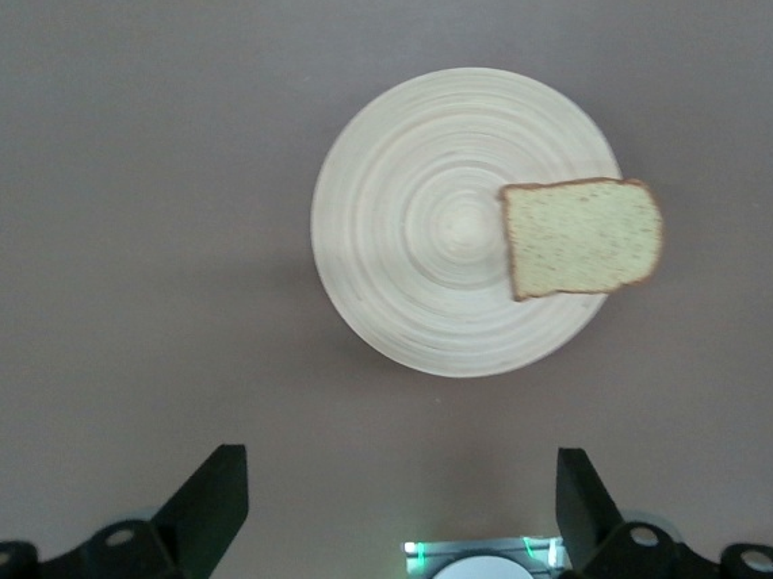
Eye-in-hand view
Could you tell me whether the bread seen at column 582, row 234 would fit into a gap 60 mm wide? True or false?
false

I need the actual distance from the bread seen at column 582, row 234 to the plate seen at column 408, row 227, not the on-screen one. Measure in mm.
169

